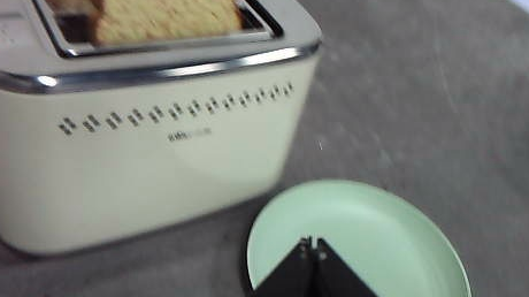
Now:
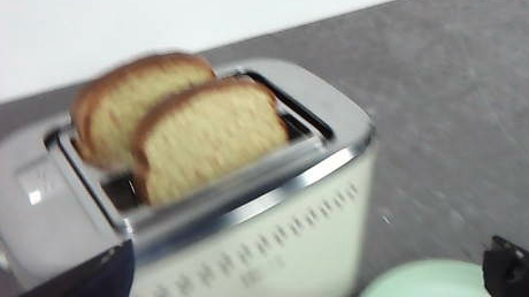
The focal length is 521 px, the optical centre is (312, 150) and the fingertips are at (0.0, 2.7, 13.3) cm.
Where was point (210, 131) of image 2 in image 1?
out of view
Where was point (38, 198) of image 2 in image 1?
out of view
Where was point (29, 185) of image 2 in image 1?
out of view
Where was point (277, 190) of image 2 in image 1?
[219, 63]
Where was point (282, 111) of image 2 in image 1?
[241, 5]
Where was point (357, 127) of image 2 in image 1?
[307, 34]
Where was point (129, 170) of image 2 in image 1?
[84, 14]
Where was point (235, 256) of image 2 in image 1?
[167, 112]
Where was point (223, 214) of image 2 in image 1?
[163, 70]
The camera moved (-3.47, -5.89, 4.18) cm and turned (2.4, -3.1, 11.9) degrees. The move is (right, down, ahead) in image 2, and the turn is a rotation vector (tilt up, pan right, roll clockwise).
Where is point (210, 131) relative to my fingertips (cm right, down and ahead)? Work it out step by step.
Same point in image 1: out of view, so can't triangulate
Estimated depth ≈ 32.3 cm
Right of the camera = (x - centre x) · depth / focal length = (210 - 312) · 32.3 / 521 = -6.3 cm
Down from the camera = (y - centre y) · depth / focal length = (131 - 150) · 32.3 / 521 = -1.2 cm
Offset = (right, down, depth) - fingertips = (-6.3, -1.2, 32.3) - (0.0, 2.7, 13.3) = (-6.3, -3.9, 19.0) cm
Between the fingers? no
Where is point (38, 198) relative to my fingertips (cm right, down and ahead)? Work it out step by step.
Same point in image 1: out of view, so can't triangulate
Estimated depth ≈ 30.9 cm
Right of the camera ≈ -16.1 cm
Down from the camera ≈ 2.8 cm
Offset = (right, down, depth) - fingertips = (-16.1, 2.8, 30.9) - (0.0, 2.7, 13.3) = (-16.1, 0.1, 17.6) cm
Between the fingers? no
